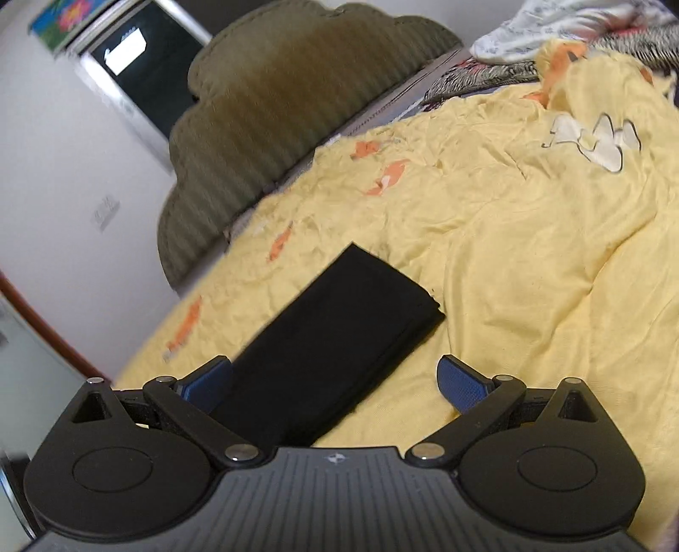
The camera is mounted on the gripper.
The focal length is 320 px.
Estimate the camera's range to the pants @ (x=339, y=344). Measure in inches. The depth is 8.9 in.
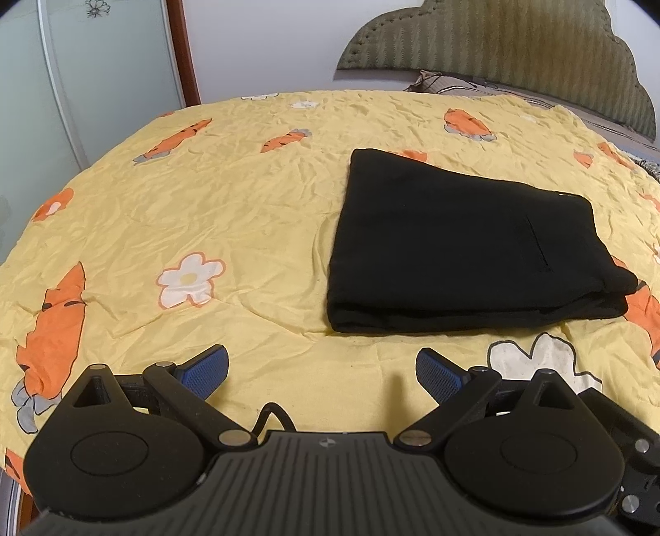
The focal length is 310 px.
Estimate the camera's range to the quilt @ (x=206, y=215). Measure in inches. The depth is 12.4 in.
